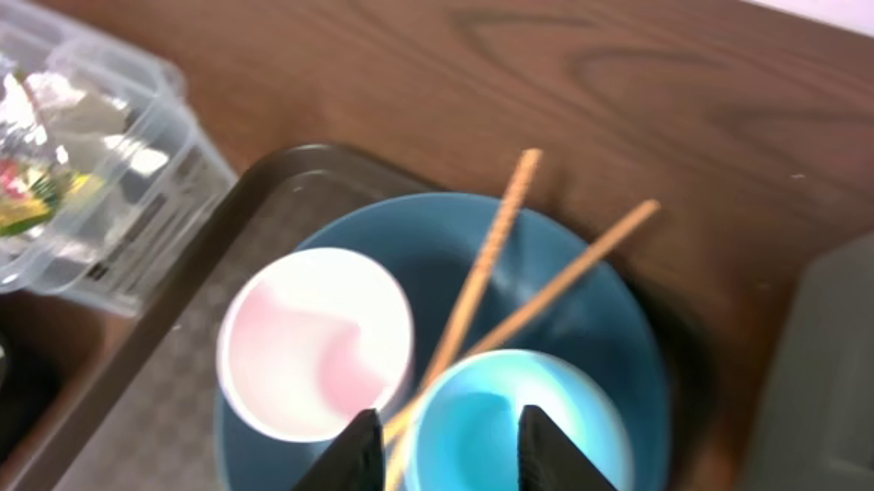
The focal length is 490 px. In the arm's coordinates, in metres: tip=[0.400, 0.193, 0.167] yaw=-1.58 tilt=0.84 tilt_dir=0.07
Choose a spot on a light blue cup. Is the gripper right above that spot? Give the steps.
Light blue cup: pixel (466, 416)
Where the gripper would land: (469, 469)
Error right in the picture ≈ 0.000 m
Error up in the picture ≈ 0.025 m
Picture right, in the arm's axes = (cos(yaw), sin(yaw)) = (cos(-1.58), sin(-1.58)) = (-0.009, -1.000)
Picture up, in the arm's axes = (-sin(yaw), cos(yaw)) = (1.000, -0.009)
Move = error right × picture right + error up × picture up = 0.000 × (-0.009, -1.000) + 0.025 × (1.000, -0.009) = (0.025, 0.000) m
Goal = tip + move = (0.400, 0.193) + (0.025, 0.000) = (0.425, 0.193) m
Length of the move = √(0.025² + 0.000²) = 0.025 m
Lined up (within 0.02 m)? 0.025 ≥ 0.02, so no
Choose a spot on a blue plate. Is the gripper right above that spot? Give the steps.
Blue plate: pixel (399, 227)
Where the gripper would land: (469, 469)
Error right in the picture ≈ -0.034 m
Error up in the picture ≈ 0.121 m
Picture right, in the arm's axes = (cos(yaw), sin(yaw)) = (cos(-1.58), sin(-1.58)) = (-0.009, -1.000)
Picture up, in the arm's axes = (-sin(yaw), cos(yaw)) = (1.000, -0.009)
Move = error right × picture right + error up × picture up = -0.034 × (-0.009, -1.000) + 0.121 × (1.000, -0.009) = (0.121, 0.033) m
Goal = tip + move = (0.400, 0.193) + (0.121, 0.033) = (0.521, 0.226) m
Length of the move = √(0.121² + 0.033²) = 0.125 m
Lined up (within 0.02 m)? 0.125 ≥ 0.02, so no
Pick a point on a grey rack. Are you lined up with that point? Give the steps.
Grey rack: pixel (852, 379)
Where the gripper would land: (469, 469)
Error right in the picture ≈ 0.160 m
Error up in the picture ≈ 0.033 m
Picture right, in the arm's axes = (cos(yaw), sin(yaw)) = (cos(-1.58), sin(-1.58)) = (-0.009, -1.000)
Picture up, in the arm's axes = (-sin(yaw), cos(yaw)) = (1.000, -0.009)
Move = error right × picture right + error up × picture up = 0.160 × (-0.009, -1.000) + 0.033 × (1.000, -0.009) = (0.032, -0.160) m
Goal = tip + move = (0.400, 0.193) + (0.032, -0.160) = (0.432, 0.033) m
Length of the move = √(0.032² + (-0.160)²) = 0.163 m
Lined up (within 0.02 m)? 0.163 ≥ 0.02, so no
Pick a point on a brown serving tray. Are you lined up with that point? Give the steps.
Brown serving tray: pixel (188, 287)
Where the gripper would land: (469, 469)
Error right in the picture ≈ -0.170 m
Error up in the picture ≈ 0.102 m
Picture right, in the arm's axes = (cos(yaw), sin(yaw)) = (cos(-1.58), sin(-1.58)) = (-0.009, -1.000)
Picture up, in the arm's axes = (-sin(yaw), cos(yaw)) = (1.000, -0.009)
Move = error right × picture right + error up × picture up = -0.170 × (-0.009, -1.000) + 0.102 × (1.000, -0.009) = (0.104, 0.169) m
Goal = tip + move = (0.400, 0.193) + (0.104, 0.169) = (0.504, 0.362) m
Length of the move = √(0.104² + 0.169²) = 0.198 m
Lined up (within 0.02 m)? 0.198 ≥ 0.02, so no
